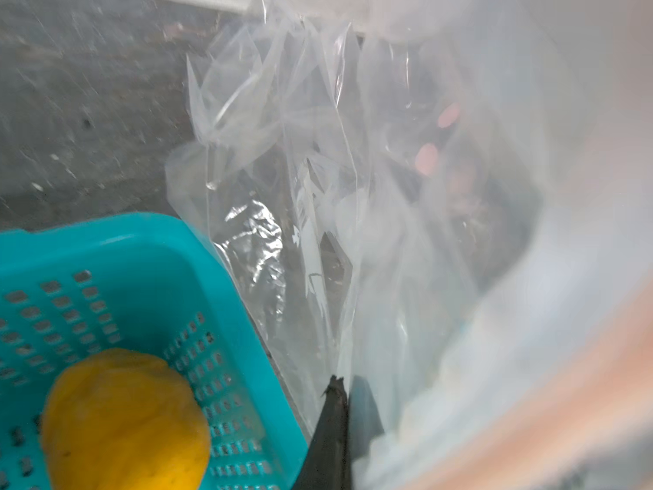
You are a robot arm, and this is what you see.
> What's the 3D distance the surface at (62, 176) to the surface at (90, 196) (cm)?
2.3
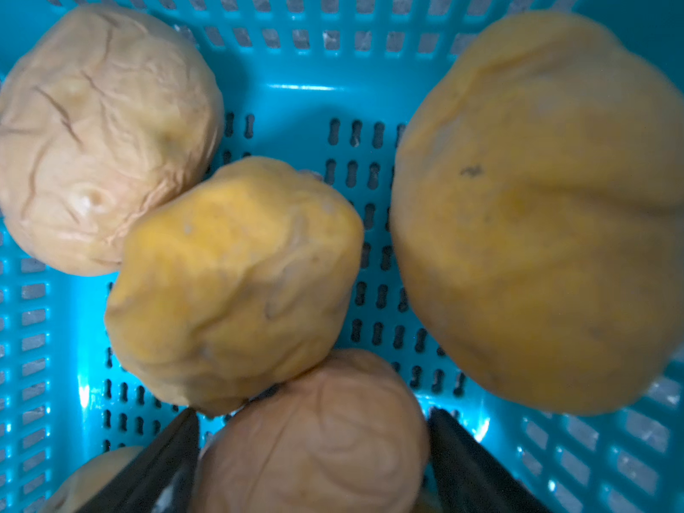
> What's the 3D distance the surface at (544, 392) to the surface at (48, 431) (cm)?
19.5
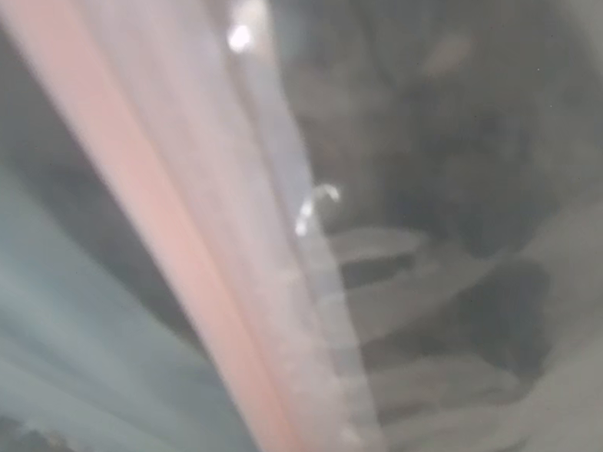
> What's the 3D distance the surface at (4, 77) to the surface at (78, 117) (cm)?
0.6
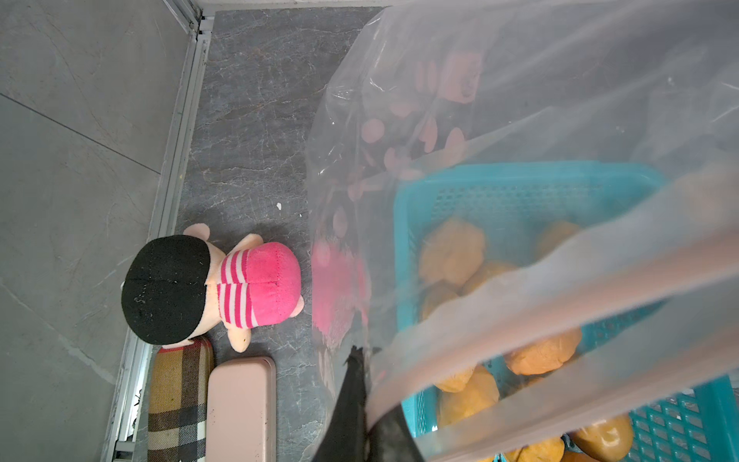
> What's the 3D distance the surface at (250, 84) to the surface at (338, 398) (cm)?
46.0
